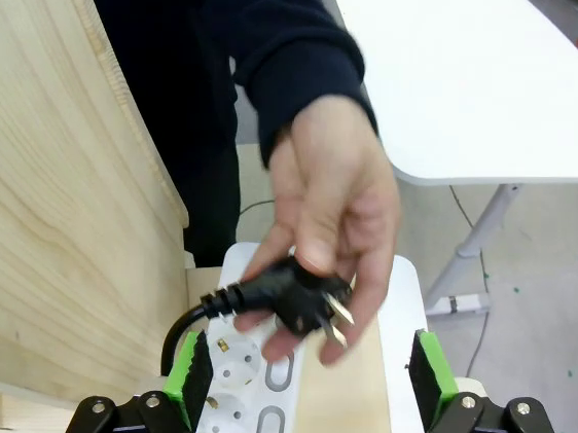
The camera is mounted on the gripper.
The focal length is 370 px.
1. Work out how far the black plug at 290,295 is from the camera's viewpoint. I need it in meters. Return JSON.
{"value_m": 0.163}
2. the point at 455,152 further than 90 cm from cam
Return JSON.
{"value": false}
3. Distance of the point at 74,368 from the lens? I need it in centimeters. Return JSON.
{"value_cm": 12.2}
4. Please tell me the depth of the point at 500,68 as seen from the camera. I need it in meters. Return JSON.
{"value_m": 0.587}
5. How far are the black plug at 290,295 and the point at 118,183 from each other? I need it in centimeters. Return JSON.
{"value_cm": 12.7}
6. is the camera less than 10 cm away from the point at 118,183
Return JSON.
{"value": false}
